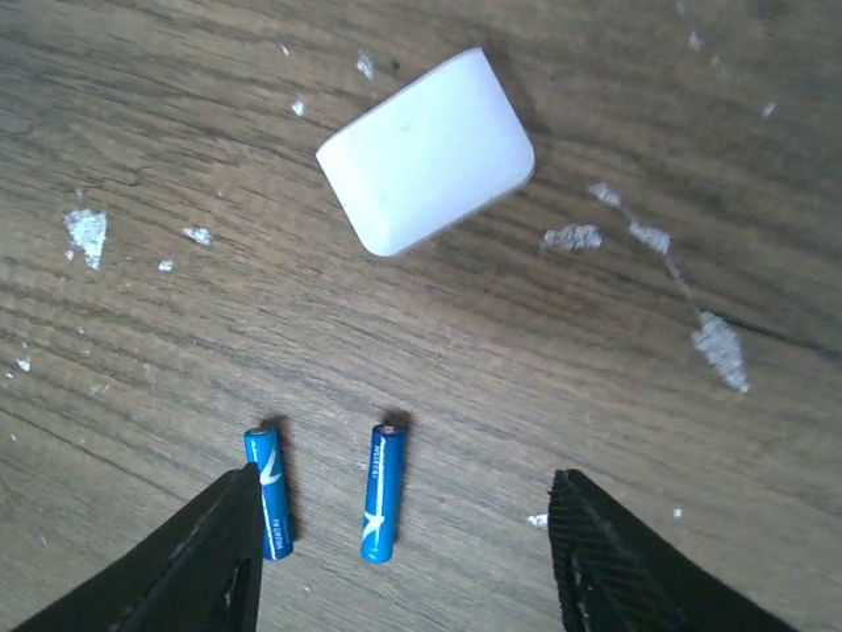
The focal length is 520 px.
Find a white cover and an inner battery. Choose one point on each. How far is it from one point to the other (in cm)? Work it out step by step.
White cover: pixel (425, 152), depth ~ 13.8 cm
Inner battery: pixel (380, 494), depth ~ 15.5 cm
Difference across the image ~ 9.9 cm
Depth difference = 15.5 - 13.8 = 1.7 cm
Distance = sqrt(difference across the image**2 + depth difference**2) = sqrt(9.9**2 + 1.7**2) = 10.0 cm
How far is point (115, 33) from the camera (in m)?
0.16
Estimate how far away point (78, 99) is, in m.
0.17
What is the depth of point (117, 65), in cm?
16.5
